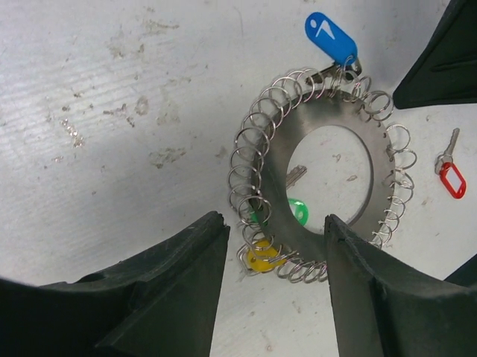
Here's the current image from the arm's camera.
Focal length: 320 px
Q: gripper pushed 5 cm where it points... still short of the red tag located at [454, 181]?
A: Yes
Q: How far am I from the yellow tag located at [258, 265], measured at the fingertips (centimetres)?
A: 9.6 cm from the fingertips.
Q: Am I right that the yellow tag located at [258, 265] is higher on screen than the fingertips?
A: No.
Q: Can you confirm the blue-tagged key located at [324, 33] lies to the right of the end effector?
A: Yes
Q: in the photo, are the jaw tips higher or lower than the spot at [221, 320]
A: The jaw tips are higher in the photo.
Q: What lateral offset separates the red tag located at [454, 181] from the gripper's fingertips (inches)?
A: Best guess: 7.0 in right.
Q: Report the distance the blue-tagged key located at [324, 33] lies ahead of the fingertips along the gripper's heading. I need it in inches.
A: 6.0 in from the fingertips.
